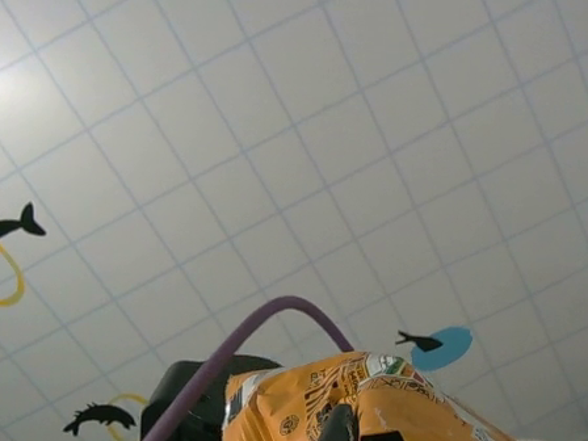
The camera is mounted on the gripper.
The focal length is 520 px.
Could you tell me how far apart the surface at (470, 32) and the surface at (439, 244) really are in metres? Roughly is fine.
Estimated: 0.24 metres.
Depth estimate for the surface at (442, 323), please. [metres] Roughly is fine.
The depth is 0.62 metres.
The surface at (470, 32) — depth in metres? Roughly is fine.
0.55 metres.
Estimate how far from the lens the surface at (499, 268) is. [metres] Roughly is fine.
Somewhere near 0.61 metres.
